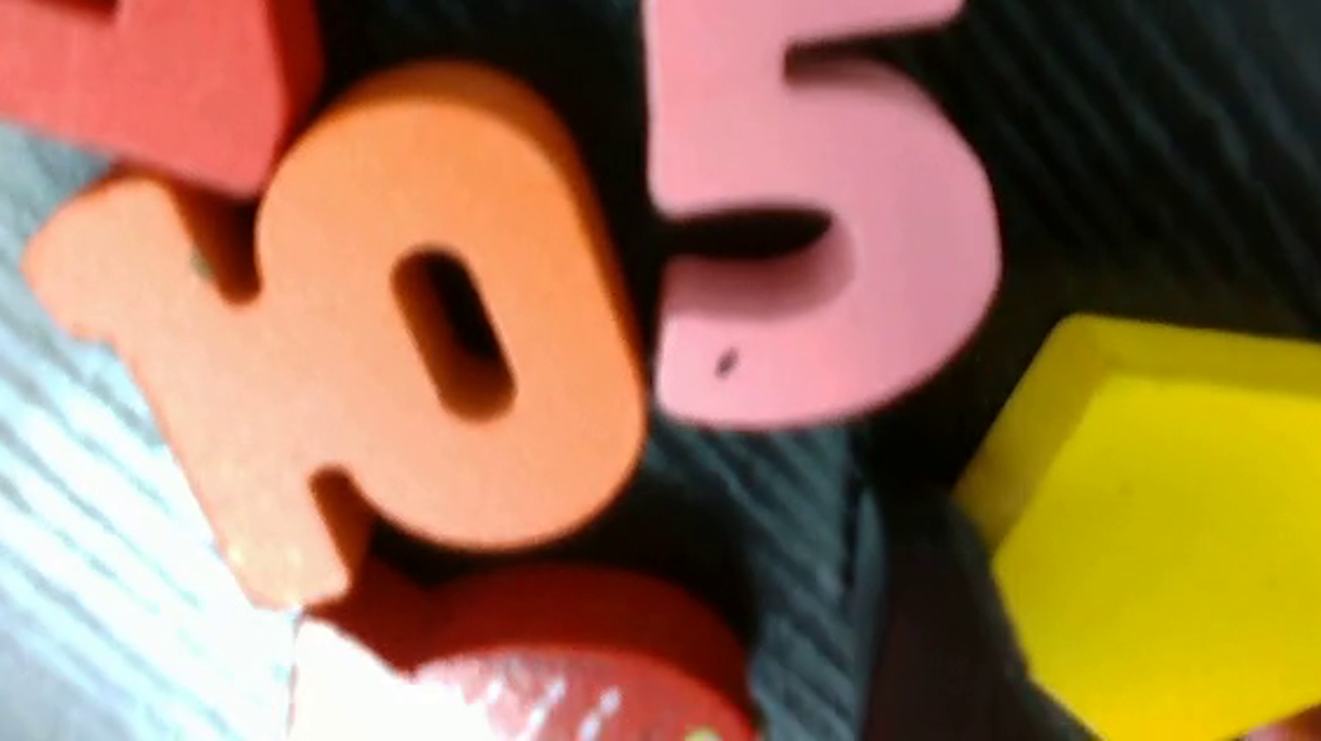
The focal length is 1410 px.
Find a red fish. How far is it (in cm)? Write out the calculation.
Position in the image: (543, 657)
Endpoints: (299, 651), (742, 651)
Size in pixels = 742 - 299 = 443 px
Physical size ≈ 3.6 cm
Depth = focal length * physical size / size in pixels = 1410 * 3.6 / 443 = 11.5 cm
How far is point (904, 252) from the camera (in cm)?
9.6
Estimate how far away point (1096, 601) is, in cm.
10.4
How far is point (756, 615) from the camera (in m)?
0.123
